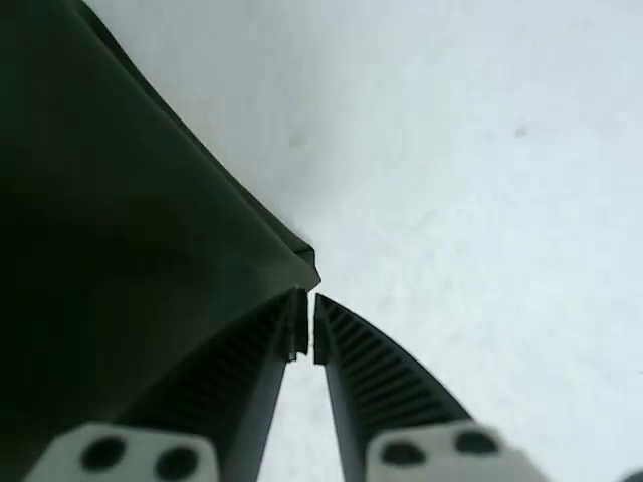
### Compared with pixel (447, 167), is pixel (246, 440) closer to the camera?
yes

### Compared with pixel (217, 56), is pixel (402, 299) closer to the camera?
no

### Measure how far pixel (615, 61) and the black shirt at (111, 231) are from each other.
181 mm

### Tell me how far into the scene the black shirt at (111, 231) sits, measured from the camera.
146 mm

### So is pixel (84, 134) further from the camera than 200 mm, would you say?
no

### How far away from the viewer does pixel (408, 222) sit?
157 mm

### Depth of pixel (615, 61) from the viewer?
159 mm

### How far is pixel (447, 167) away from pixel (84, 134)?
116 mm

